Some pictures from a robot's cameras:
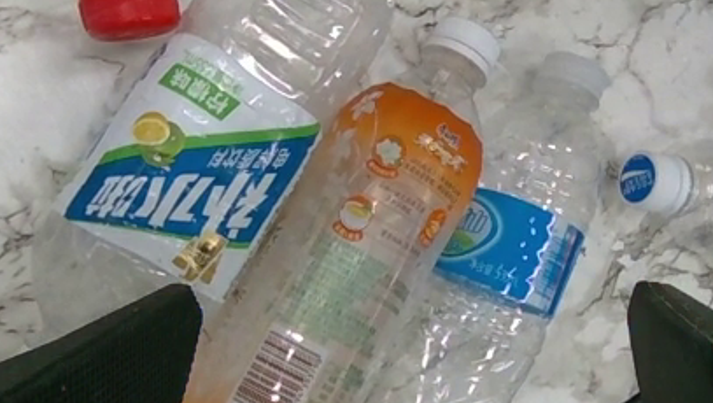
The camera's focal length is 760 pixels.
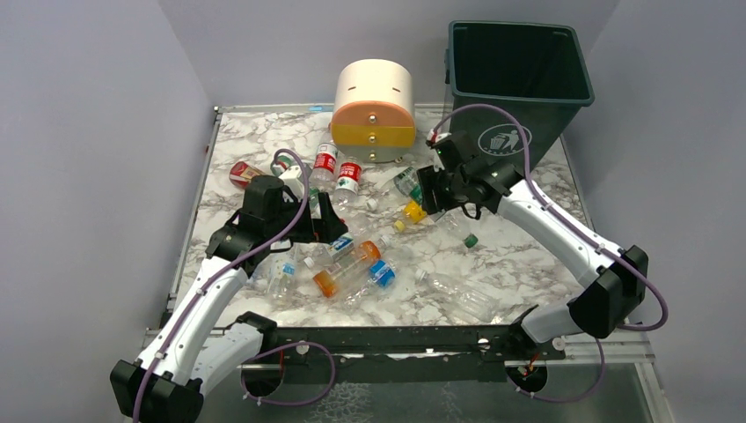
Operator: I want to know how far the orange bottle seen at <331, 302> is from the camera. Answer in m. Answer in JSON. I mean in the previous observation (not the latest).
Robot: {"value_m": 0.276}
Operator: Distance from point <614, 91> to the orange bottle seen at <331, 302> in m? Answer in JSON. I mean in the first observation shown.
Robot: {"value_m": 0.218}
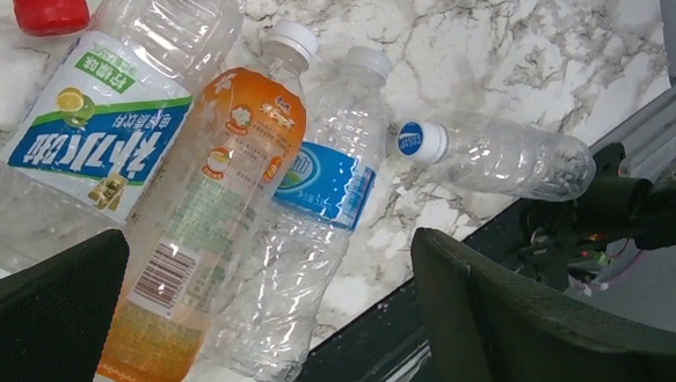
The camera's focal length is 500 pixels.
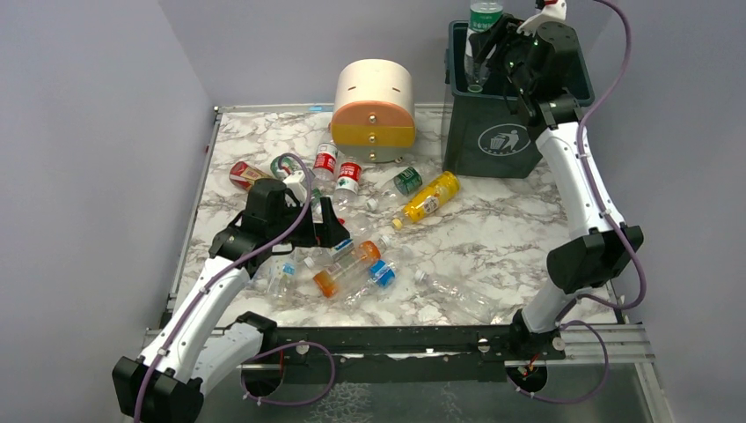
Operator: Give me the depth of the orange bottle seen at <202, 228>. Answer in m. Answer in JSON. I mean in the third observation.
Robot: {"value_m": 0.252}
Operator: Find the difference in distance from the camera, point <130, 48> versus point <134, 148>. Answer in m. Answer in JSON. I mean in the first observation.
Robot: {"value_m": 0.060}
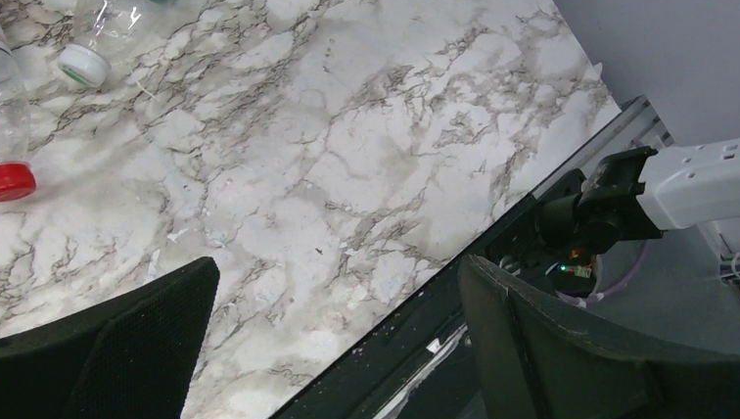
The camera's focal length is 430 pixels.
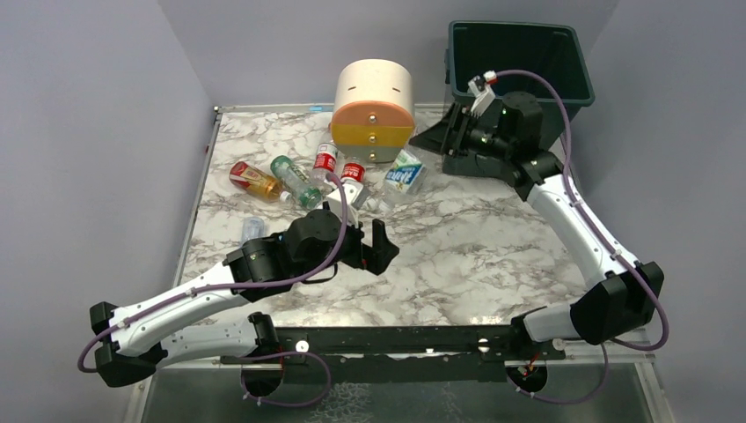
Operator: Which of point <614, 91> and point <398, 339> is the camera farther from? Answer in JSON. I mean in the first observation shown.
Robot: {"value": "point <614, 91>"}
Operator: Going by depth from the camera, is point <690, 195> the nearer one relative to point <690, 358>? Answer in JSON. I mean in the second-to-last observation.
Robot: {"value": false}
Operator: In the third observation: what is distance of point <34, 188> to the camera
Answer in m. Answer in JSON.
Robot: {"value_m": 0.204}
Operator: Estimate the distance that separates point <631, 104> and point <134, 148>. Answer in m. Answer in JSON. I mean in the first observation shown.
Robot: {"value_m": 0.276}
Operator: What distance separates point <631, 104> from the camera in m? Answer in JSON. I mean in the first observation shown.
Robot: {"value_m": 0.407}
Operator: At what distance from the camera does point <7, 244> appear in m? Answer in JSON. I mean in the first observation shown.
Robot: {"value_m": 0.292}
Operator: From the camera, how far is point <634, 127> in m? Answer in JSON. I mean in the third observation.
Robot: {"value_m": 0.645}
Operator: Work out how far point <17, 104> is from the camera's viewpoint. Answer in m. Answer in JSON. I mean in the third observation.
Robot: {"value_m": 0.246}
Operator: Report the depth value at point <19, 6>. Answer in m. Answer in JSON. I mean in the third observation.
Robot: {"value_m": 0.212}
